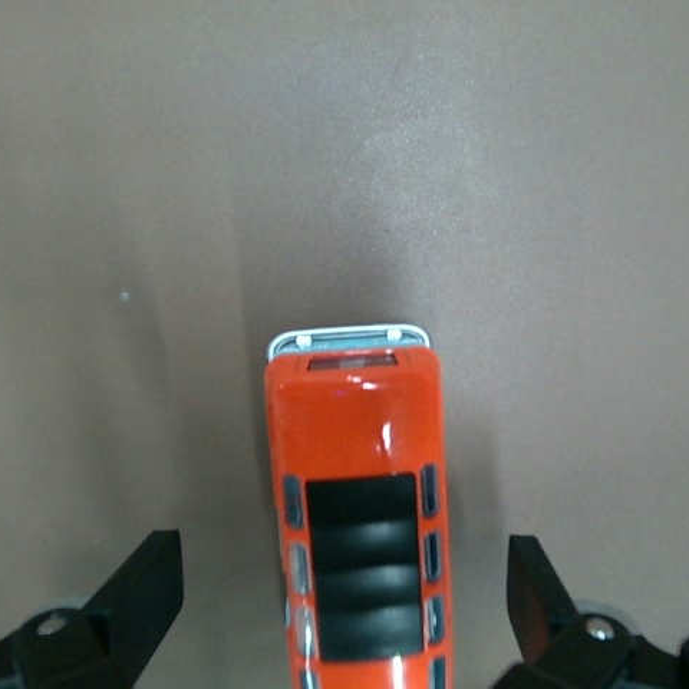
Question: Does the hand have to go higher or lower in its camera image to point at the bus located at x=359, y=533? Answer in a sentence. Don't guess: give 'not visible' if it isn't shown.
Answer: Shift up, then it points at the bus located at x=359, y=533.

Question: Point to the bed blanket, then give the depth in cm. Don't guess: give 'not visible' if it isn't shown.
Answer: not visible

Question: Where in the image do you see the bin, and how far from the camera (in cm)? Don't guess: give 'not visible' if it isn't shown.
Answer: not visible

